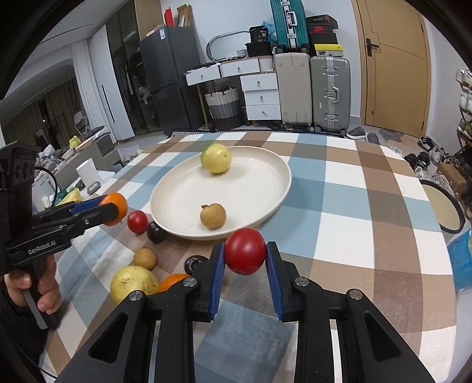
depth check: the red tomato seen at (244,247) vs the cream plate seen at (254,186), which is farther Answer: The cream plate
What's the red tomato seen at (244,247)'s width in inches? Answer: About 1.2 in
